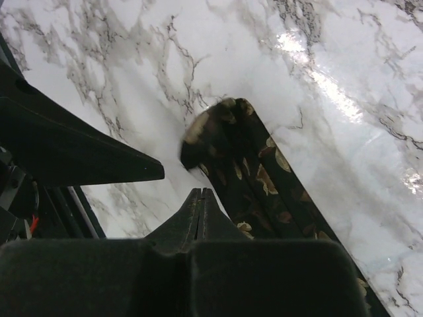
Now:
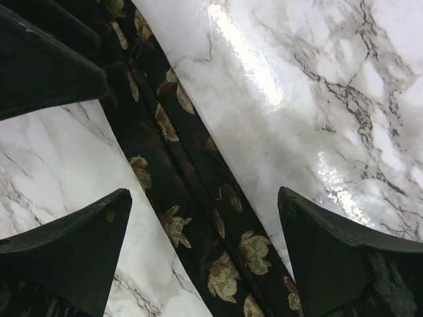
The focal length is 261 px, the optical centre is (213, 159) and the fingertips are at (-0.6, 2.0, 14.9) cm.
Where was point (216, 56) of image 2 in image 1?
[307, 124]
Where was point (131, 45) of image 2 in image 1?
[237, 120]
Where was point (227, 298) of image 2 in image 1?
out of view
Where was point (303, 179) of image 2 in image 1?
[396, 227]
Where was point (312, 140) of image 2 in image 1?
[403, 192]
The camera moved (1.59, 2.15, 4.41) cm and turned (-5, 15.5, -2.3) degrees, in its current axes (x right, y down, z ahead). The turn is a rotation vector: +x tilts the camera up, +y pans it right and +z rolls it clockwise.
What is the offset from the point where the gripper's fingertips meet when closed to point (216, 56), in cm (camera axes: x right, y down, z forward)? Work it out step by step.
Same point in image 1: (307, 124)
Lens distortion: small
With the camera's turn undone = (307, 124) rotated by (5, -15.5, 2.3) degrees = (235, 105)
Shift in y = 105 - 56 = 49 px
Pixels from centre = 105 - 159 = -54 px
Depth = (focal length × move down - pixels from centre × move ahead) / shift = (261 × 2.15 - (-54) × 4.41) / 49 = (561.15 - (-238.14)) / 49 = 799.29 / 49 = 16.3 cm
Right of the camera = (x - centre x) × depth / focal length = (216 - 213) × 16.3 / 261 = 0.2 cm
Down from the camera = (y - centre y) × depth / focal length = (56 - 159) × 16.3 / 261 = -6.4 cm
From the fingertips = (right, down, depth) - fingertips = (0.2, -6.4, 16.3) - (-0.6, 2.0, 14.9) = (0.8, -8.4, 1.4) cm
Would the fingertips close on that exact spot? no
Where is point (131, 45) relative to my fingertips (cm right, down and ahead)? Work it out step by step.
Same point in image 1: (237, 120)
Lens distortion: small
With the camera's turn undone = (237, 120) rotated by (5, -15.5, 2.3) degrees = (168, 95)
Shift in y = 95 - 45 = 50 px
Pixels from centre = 95 - 159 = -64 px
Depth = (focal length × move down - pixels from centre × move ahead) / shift = (261 × 2.15 - (-64) × 4.41) / 50 = (561.15 - (-282.24)) / 50 = 843.39 / 50 = 16.9 cm
Right of the camera = (x - centre x) × depth / focal length = (131 - 213) × 16.9 / 261 = -5.3 cm
Down from the camera = (y - centre y) × depth / focal length = (45 - 159) × 16.9 / 261 = -7.4 cm
From the fingertips = (right, down, depth) - fingertips = (-5.3, -7.4, 16.9) - (-0.6, 2.0, 14.9) = (-4.7, -9.4, 2.0) cm
Would the fingertips close on that exact spot? no
